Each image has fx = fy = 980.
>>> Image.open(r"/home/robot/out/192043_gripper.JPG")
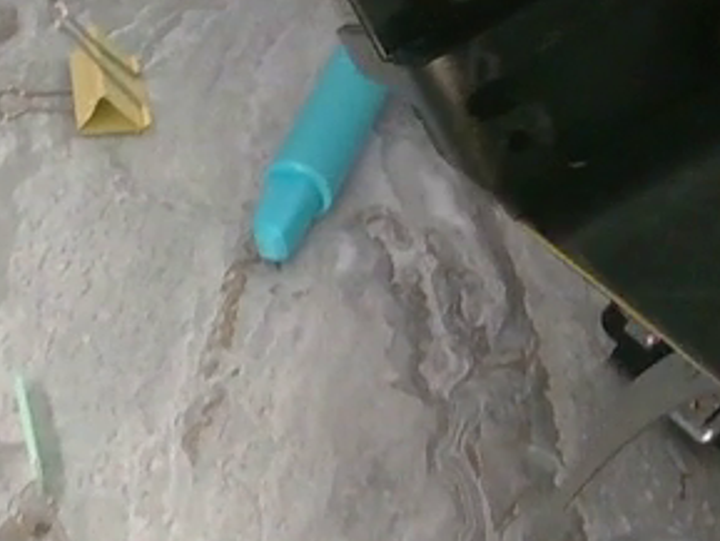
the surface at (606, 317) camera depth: 41.4 centimetres.
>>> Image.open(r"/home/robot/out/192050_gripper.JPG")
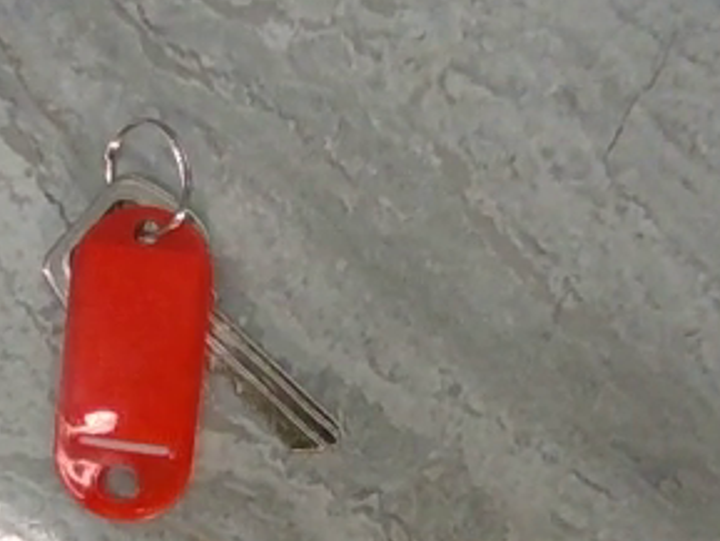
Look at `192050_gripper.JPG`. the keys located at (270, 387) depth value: 14.9 centimetres.
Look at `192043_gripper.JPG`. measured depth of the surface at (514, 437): 38.9 centimetres.
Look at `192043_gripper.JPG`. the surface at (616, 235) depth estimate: 10.2 centimetres.
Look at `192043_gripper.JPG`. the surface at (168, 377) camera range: 36.6 centimetres.
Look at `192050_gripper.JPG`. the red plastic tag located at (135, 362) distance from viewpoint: 14.4 centimetres.
